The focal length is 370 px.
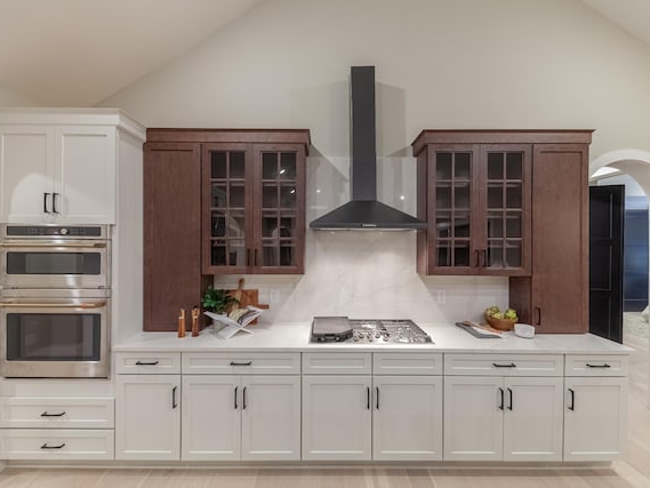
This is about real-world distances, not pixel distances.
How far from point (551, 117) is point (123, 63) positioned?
3651 millimetres

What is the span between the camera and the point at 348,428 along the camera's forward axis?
99.9 inches

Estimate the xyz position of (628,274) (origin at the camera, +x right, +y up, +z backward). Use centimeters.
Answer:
(713, -72, -877)

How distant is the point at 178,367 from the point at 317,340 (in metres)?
0.97

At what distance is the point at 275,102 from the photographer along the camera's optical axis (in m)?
3.22

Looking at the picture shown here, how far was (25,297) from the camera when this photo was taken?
2452mm

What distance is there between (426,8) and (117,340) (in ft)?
12.1

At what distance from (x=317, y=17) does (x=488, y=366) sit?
3.15 metres

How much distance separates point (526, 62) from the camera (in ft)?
10.7

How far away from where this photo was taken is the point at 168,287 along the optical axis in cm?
286

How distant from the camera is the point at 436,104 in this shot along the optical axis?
3.25 m

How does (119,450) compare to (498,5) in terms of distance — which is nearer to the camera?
(119,450)

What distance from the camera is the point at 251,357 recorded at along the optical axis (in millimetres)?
2531

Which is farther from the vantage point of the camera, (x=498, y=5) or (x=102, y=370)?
(x=498, y=5)

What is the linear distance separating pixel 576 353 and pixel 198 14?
378 centimetres

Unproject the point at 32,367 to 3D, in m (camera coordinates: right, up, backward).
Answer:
(-2.00, -0.84, -2.47)

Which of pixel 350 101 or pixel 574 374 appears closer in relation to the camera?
pixel 574 374

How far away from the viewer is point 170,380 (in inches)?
98.9

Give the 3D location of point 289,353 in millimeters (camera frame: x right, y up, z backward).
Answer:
(-247, -761, -2540)

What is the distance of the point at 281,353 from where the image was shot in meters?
2.54

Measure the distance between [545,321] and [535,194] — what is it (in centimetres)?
99
